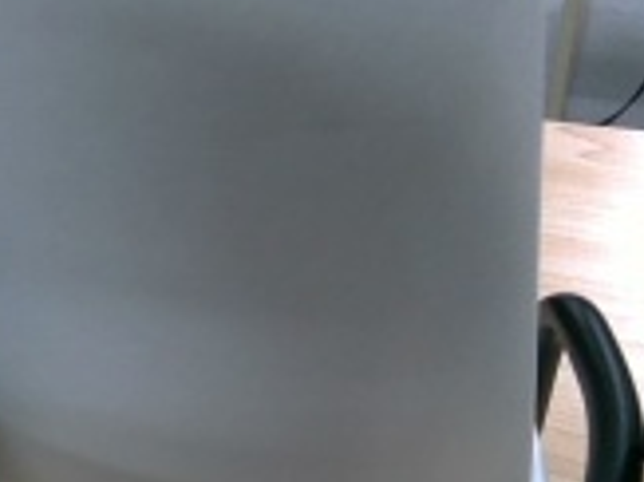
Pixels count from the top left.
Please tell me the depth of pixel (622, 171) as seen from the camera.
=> Its depth is about 0.371 meters.
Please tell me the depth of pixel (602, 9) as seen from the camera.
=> Its depth is about 1.550 meters.
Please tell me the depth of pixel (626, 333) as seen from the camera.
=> Its depth is about 0.298 meters.
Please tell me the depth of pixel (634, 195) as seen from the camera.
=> Its depth is about 0.359 meters.
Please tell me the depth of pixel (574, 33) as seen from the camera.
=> Its depth is about 1.510 meters.
